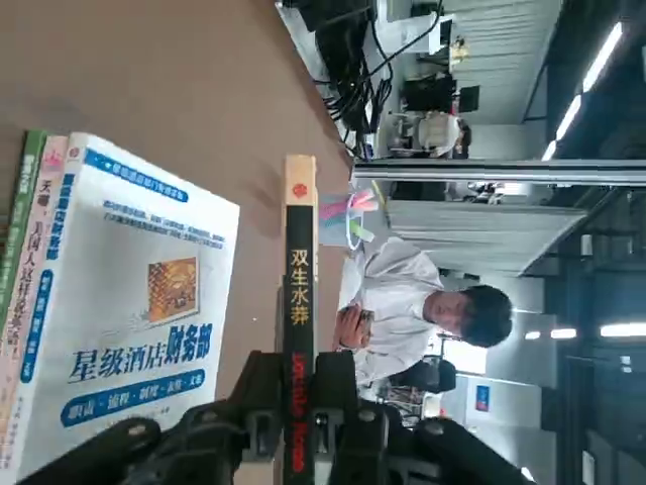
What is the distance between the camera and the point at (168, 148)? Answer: Roughly 0.343m from the viewpoint.
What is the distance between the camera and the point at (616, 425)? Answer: Roughly 4.869m from the viewpoint.
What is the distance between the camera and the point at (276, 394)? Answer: Roughly 0.113m from the viewpoint.
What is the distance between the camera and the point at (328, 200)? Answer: Roughly 0.597m from the viewpoint.
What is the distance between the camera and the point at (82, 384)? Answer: Roughly 0.229m from the viewpoint.
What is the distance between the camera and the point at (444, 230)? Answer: Roughly 5.423m from the viewpoint.
